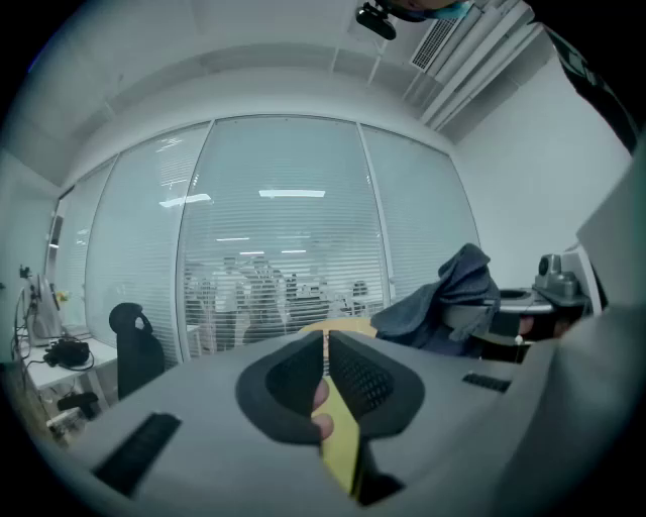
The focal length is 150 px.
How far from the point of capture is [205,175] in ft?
2.220

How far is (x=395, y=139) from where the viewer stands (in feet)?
3.278

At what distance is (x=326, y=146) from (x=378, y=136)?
0.475m

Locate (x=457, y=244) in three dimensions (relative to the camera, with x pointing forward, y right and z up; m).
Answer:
(0.920, 0.993, 0.092)

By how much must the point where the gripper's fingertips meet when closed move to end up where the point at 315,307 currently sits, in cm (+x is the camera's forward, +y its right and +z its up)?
(56.9, -4.9, -17.9)

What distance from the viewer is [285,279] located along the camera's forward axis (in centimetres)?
67.6

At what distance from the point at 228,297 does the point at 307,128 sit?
1.136 metres

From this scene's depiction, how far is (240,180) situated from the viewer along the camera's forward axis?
2.340 ft

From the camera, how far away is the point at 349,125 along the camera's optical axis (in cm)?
93.4

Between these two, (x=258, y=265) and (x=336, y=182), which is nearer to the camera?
(x=258, y=265)

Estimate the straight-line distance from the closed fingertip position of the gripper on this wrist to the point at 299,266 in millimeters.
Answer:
599

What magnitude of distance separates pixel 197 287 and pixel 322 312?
607 mm

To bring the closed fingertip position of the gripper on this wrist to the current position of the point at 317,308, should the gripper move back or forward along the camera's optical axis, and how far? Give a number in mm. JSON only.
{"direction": "forward", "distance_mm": 571}

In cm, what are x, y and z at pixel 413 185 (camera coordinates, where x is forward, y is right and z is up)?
(92.4, 62.6, 50.6)

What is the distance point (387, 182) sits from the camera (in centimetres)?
87.9

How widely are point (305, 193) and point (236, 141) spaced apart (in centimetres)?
60.2

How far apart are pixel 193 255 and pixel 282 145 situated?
799 millimetres

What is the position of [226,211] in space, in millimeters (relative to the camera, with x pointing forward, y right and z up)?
(672, -491, 230)

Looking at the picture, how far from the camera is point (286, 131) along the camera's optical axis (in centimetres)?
82.2

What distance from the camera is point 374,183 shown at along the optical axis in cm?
85.2

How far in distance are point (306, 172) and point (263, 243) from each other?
0.467m

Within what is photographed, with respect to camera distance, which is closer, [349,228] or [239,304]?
[239,304]

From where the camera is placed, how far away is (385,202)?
84.3 centimetres

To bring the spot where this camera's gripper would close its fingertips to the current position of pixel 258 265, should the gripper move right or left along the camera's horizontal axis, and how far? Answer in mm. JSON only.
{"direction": "left", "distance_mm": 307}
